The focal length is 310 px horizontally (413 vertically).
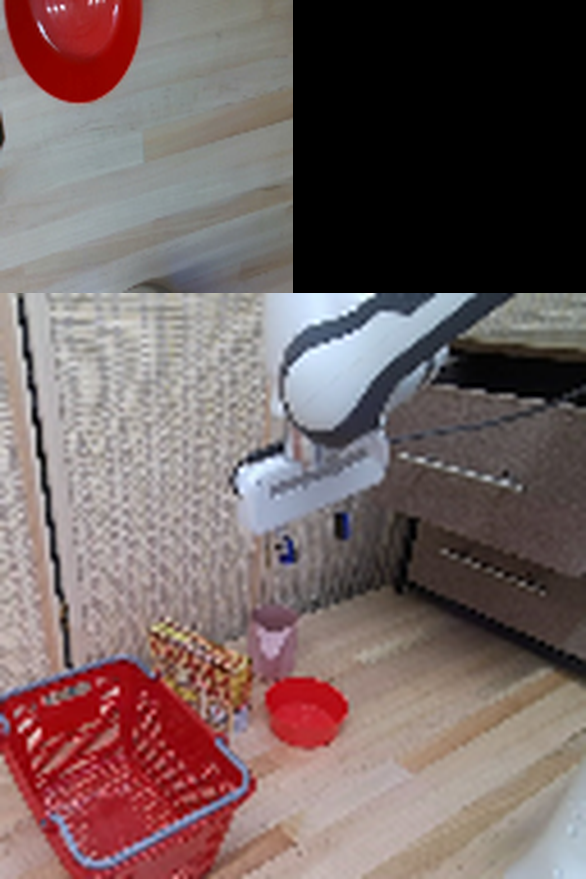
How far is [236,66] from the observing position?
1.152 feet

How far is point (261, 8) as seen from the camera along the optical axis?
0.335m

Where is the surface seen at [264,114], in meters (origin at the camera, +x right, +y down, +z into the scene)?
(0.145, -0.030, 0.380)

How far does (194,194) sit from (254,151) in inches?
3.43

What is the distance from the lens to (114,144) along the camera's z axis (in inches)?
13.80

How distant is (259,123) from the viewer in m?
0.384

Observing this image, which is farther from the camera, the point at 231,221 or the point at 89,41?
the point at 231,221

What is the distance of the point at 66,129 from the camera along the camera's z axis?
1.092 feet

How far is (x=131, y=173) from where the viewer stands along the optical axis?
1.209 feet

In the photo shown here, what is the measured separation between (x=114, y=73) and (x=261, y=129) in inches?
7.91

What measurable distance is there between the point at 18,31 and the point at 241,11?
8.77 inches

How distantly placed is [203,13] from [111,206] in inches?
7.75

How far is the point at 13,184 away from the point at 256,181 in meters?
0.301

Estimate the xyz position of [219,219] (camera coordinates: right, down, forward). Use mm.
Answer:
(100, 75, 423)

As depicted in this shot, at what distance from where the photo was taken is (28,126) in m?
0.324

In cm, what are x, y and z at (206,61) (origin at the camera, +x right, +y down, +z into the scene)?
(6.7, -7.1, 34.2)

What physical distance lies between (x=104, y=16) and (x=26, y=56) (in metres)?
0.078

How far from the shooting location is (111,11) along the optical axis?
0.303 m

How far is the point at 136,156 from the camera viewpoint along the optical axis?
36.2cm

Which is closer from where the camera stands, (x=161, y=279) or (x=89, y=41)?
(x=89, y=41)
